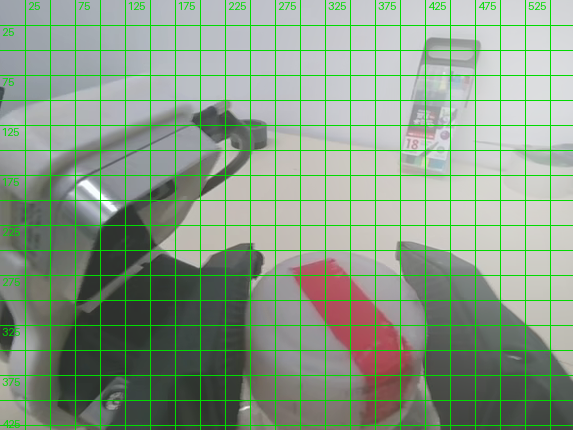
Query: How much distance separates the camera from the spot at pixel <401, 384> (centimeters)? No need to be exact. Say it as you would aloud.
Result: Seven centimetres
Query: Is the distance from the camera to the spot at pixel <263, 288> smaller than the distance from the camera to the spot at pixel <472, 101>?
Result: Yes
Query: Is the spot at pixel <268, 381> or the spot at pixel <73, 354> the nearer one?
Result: The spot at pixel <268, 381>
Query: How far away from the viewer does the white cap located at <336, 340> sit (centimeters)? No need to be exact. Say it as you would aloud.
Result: Seven centimetres
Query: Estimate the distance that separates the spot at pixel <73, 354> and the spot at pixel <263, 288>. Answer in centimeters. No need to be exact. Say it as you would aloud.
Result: Seven centimetres
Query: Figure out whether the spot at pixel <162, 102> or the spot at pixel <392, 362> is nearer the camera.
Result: The spot at pixel <392, 362>
